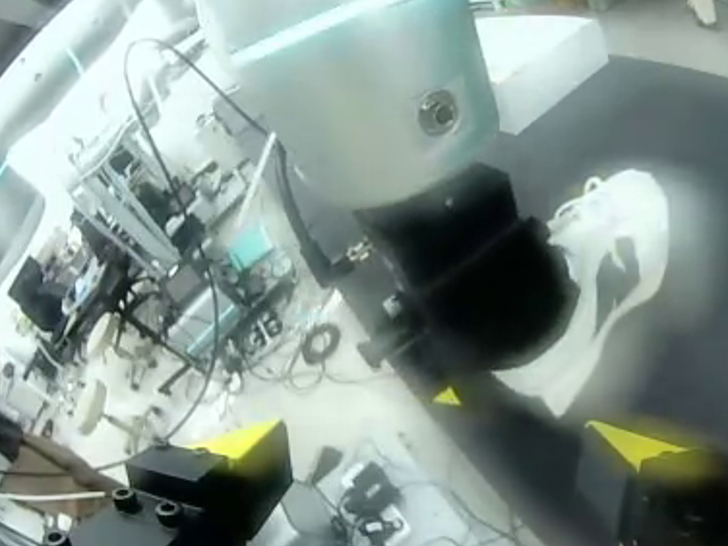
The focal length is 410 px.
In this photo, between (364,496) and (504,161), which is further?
(364,496)

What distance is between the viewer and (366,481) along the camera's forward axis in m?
1.04

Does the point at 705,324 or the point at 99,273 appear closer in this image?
the point at 705,324

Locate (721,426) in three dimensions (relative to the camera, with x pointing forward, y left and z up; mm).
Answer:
(218, -282, -128)

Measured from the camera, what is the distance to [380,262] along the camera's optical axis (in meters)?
0.59

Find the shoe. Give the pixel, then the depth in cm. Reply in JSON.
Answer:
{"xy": [618, 262], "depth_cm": 30.4}

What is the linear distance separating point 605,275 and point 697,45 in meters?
2.68

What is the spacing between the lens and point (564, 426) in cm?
30.8

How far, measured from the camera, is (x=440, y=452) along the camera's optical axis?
1.08m

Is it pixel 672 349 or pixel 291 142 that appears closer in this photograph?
pixel 291 142

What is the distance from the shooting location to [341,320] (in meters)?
1.77

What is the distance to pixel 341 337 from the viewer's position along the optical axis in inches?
67.24

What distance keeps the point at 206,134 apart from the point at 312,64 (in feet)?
14.55

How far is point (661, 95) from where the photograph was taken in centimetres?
48.0

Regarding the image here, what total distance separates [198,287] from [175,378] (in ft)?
2.06

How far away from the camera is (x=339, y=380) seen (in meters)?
1.56

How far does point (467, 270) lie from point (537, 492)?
9.07 inches

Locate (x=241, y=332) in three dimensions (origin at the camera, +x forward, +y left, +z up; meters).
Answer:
(2.075, 0.654, -0.302)
